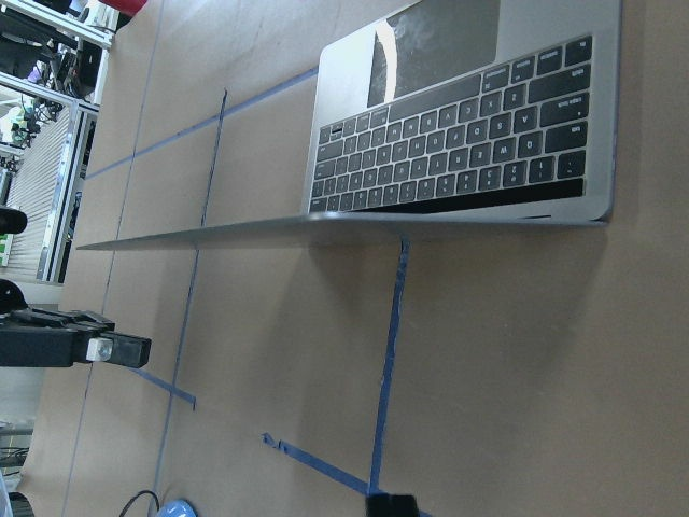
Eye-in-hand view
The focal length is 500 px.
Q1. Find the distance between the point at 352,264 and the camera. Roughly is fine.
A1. 45 cm.

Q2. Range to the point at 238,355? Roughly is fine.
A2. 58 cm.

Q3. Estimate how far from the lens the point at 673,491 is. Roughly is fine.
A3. 24 cm.

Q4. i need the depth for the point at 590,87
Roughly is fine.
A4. 30 cm.

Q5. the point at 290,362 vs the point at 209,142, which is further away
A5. The point at 209,142.

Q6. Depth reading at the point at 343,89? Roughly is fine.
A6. 50 cm.

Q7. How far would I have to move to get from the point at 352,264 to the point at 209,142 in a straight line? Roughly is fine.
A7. 41 cm.

